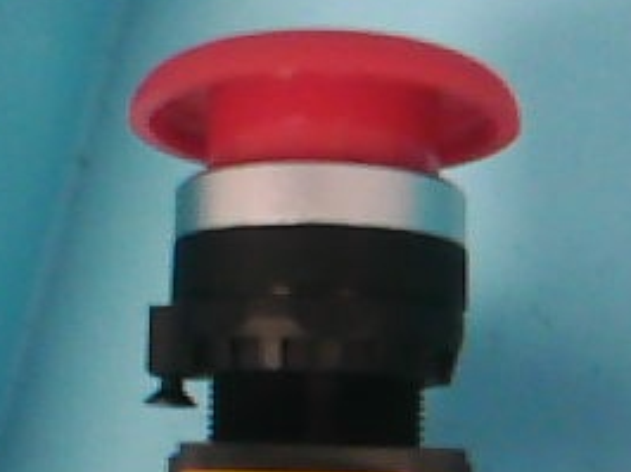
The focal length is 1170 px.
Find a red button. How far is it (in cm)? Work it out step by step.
Pixel: (321, 98)
Edges: (136, 93), (516, 105)
Size in the image = √((516 − 136)² + (105 − 93)²) = 380 px
True size ≈ 3.7 cm
Distance from the camera = focal length × true size ÷ size in the image = 1170 × 3.7 ÷ 380 = 11.4 cm
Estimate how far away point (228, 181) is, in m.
0.112
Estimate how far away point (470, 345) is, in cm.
18.5
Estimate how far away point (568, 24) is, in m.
0.190
